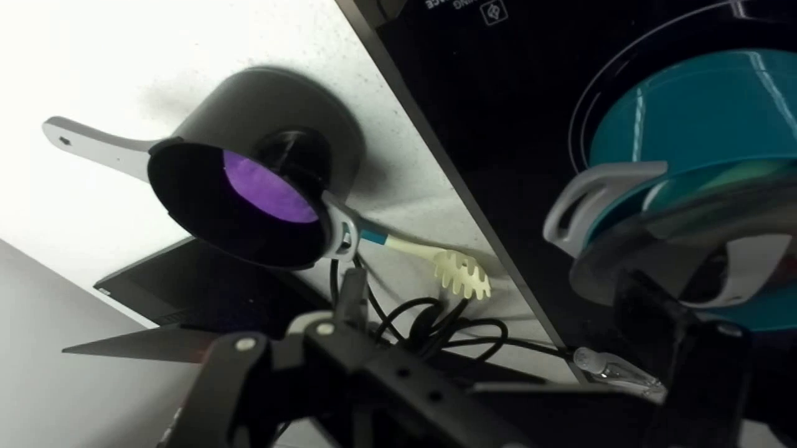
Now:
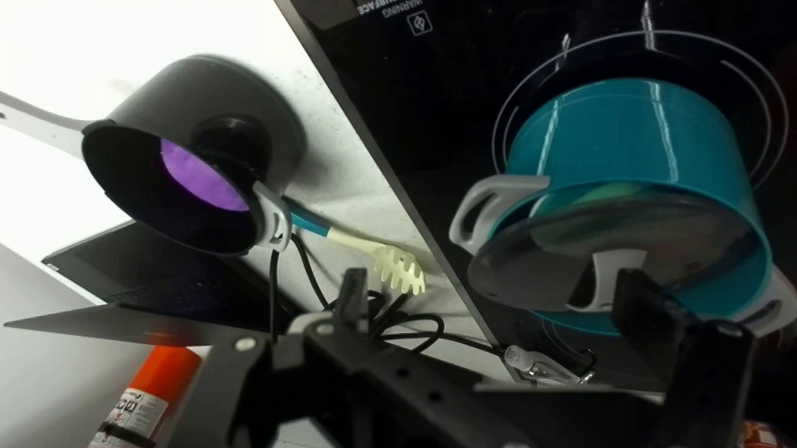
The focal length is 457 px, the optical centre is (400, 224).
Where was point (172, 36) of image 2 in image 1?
[228, 50]
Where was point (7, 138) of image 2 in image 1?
[63, 167]
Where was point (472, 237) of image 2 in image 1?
[569, 233]
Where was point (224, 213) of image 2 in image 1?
[290, 225]
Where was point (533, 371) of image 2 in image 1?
[605, 373]
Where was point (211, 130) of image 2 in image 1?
[273, 145]
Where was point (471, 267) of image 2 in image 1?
[575, 267]
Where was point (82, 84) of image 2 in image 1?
[137, 107]
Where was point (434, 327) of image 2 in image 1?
[497, 332]
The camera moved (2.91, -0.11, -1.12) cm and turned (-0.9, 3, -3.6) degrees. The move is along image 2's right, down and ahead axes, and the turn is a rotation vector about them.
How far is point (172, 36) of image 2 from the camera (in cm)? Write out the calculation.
Match in image 1: (228, 50)
Lens distortion: small
Without the rotation = (228, 50) rotated by (0.9, -3, 3.6) degrees = (211, 26)
Shift in x = 211 - 172 = 39 px
Pixels from centre = 211 - 400 = -189 px
Depth = (focal length * move right - pixels from centre * move ahead) / shift = (457 * 2.91 - (-189) * (-1.12)) / 39 = (1329.87 - 211.68) / 39 = 1118.19 / 39 = 28.7 cm
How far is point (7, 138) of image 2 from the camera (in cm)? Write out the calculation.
Match in image 1: (63, 167)
Lens distortion: small
Without the rotation = (63, 167) rotated by (0.9, -3, 3.6) degrees = (28, 134)
Shift in x = 28 - 7 = 21 px
Pixels from centre = 28 - 400 = -372 px
Depth = (focal length * move right - pixels from centre * move ahead) / shift = (457 * 2.91 - (-372) * (-1.12)) / 21 = (1329.87 - 416.64) / 21 = 913.23 / 21 = 43.5 cm
